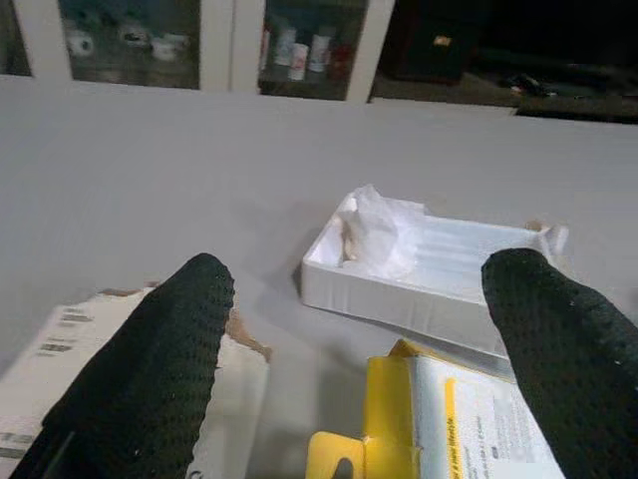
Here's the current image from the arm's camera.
Find the distance between point (234, 364) and the camera. -> 17.4cm
Estimate how far from the lens point (319, 304) is. -> 24.5cm
Point (177, 316) or point (57, 282), which one's closer? -> point (177, 316)
Now determine: point (10, 333) or point (379, 20), which is farther from the camera? -> point (379, 20)
Depth of point (214, 361) from the viewer? -> 8.6cm
